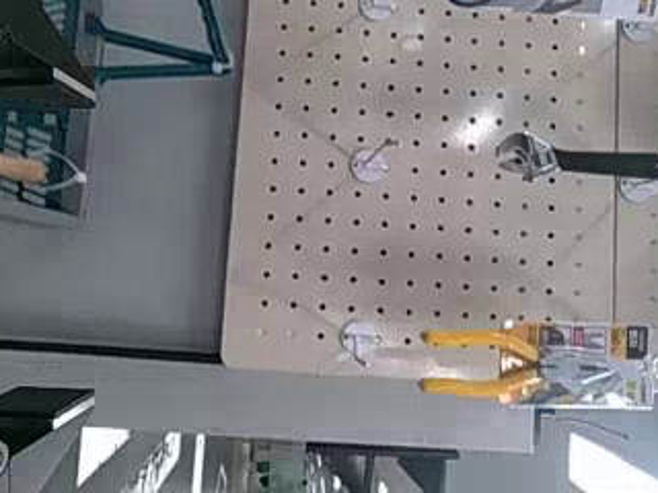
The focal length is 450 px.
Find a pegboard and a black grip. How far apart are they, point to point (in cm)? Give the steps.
Pegboard: at (449, 247), depth ≈ 45.4 cm
Black grip: at (632, 165), depth ≈ 37.1 cm
Difference across the image ≈ 14.6 cm
Depth difference = 45.4 − 37.1 = 8.3 cm
Total distance = √(difference across the image² + depth difference²) = √(14.6² + 8.3²) = 16.8 cm
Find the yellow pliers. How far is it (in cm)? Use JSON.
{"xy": [519, 381], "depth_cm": 35.3}
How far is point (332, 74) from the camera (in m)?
0.464
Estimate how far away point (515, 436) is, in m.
0.470
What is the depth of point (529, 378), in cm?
35.5
